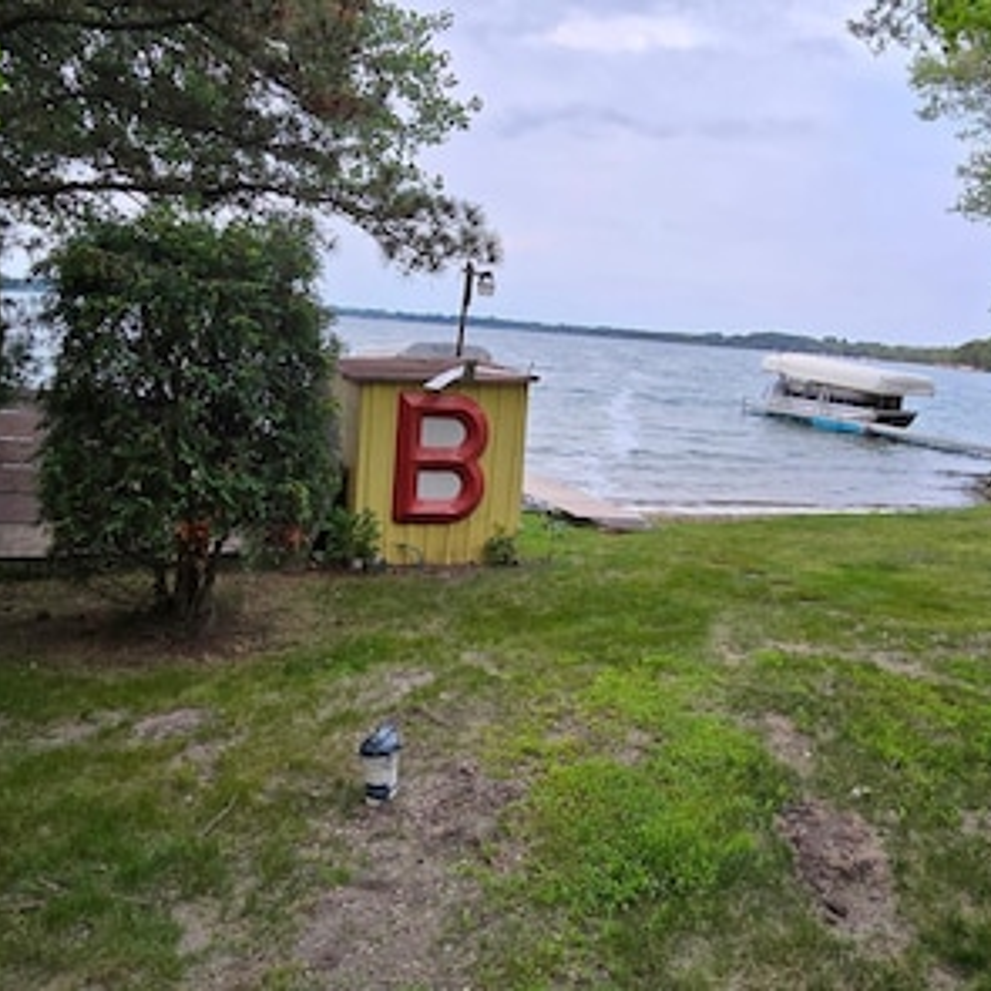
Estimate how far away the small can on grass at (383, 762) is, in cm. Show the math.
Endpoints: (385, 722), (373, 802)
Real size ~ 26.9 cm
Size in the image = sqrt((385 - 373)**2 + (802 - 722)**2) = 81 px
Focal length ~ 940 px
Depth = focal length * real size / size in the image = 940 * 26.9 / 81 = 312.2 cm
